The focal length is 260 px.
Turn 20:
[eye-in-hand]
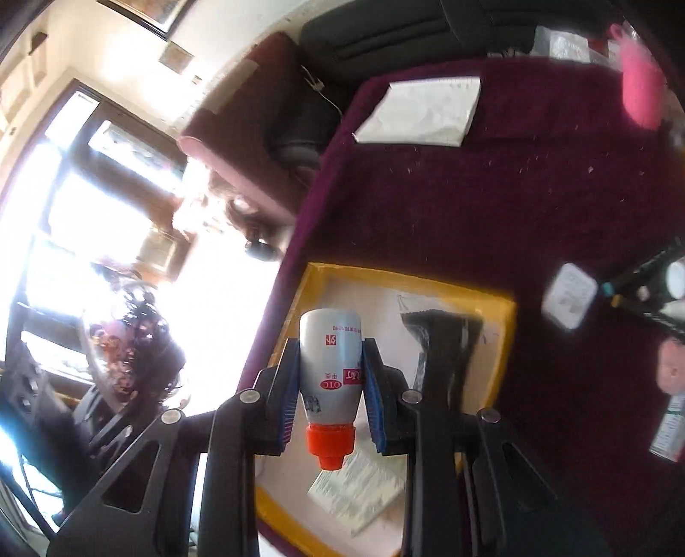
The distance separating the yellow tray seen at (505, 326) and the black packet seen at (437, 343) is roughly 0.06 m.
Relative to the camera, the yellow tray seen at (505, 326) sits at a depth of 0.19 m.
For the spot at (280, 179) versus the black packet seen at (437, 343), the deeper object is the spot at (280, 179).
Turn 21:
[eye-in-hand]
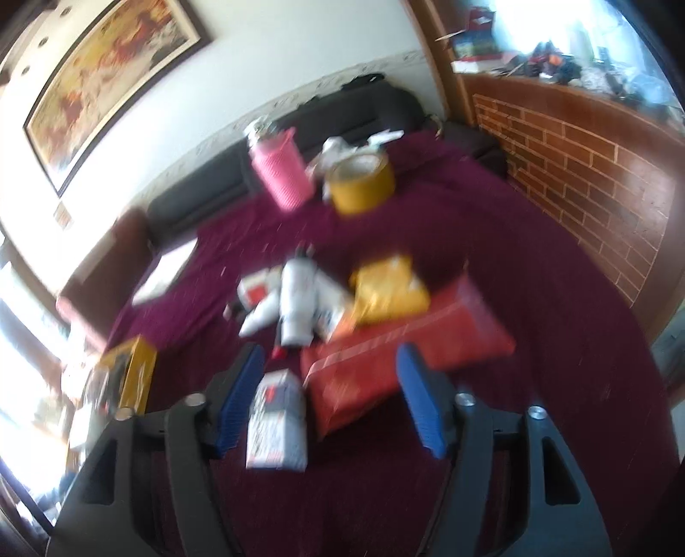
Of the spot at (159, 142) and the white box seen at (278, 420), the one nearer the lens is the white box seen at (278, 420).
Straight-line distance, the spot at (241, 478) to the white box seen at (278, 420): 0.08 m.
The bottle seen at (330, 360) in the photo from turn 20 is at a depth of 0.11 m.
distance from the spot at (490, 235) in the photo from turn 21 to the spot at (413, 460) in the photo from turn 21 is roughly 0.24 m
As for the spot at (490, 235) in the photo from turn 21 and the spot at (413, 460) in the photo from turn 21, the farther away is the spot at (490, 235) in the photo from turn 21.
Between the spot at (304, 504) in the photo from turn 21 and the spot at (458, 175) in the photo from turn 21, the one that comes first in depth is the spot at (304, 504) in the photo from turn 21.
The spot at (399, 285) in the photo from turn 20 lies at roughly 0.28 m from the camera.
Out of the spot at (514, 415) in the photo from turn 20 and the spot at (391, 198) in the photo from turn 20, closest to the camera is the spot at (514, 415) in the photo from turn 20.
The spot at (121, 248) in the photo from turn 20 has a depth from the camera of 2.42 m.
